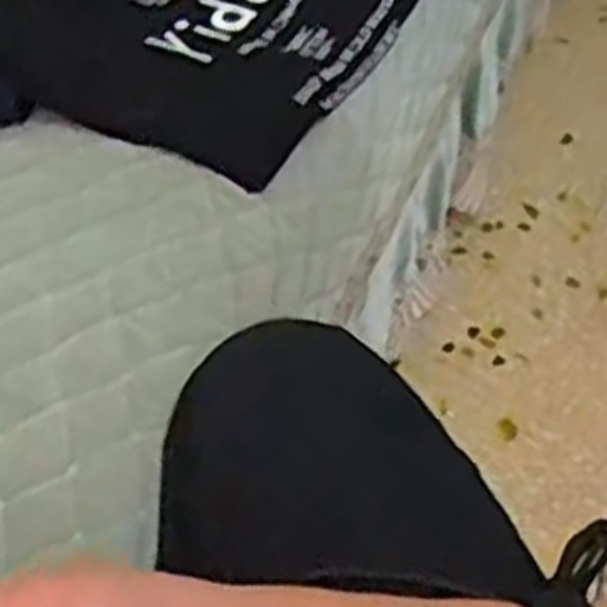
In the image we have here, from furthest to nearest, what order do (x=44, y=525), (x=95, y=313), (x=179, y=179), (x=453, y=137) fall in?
(x=453, y=137) > (x=179, y=179) > (x=95, y=313) > (x=44, y=525)

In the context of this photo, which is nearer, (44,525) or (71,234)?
(44,525)

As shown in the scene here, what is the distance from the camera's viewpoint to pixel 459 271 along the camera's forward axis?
1258 millimetres

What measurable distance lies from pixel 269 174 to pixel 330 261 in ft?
0.326

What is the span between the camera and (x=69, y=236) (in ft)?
2.252

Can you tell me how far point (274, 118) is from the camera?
747 millimetres

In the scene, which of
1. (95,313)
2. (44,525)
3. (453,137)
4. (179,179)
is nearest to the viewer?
(44,525)

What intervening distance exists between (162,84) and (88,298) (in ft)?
0.626

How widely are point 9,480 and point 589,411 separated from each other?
0.729 m

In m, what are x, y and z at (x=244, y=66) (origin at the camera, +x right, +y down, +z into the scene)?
(-0.042, -0.169, 0.784)

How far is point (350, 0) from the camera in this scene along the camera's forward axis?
0.823 meters

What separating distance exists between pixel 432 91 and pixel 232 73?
0.790 feet

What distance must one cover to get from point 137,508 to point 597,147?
3.242 feet

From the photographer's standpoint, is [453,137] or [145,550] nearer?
[145,550]

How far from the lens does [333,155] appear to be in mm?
771

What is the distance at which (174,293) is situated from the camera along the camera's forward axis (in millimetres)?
665

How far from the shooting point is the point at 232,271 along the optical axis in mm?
679

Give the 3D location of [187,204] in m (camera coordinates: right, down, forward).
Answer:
(-0.075, -0.064, 0.711)

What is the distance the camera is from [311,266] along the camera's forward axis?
770 mm

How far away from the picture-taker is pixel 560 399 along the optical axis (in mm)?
1149

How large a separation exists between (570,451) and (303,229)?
0.488 m

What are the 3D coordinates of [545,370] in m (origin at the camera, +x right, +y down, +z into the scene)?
(0.267, 0.074, 1.175)

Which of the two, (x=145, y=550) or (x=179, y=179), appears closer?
(x=145, y=550)
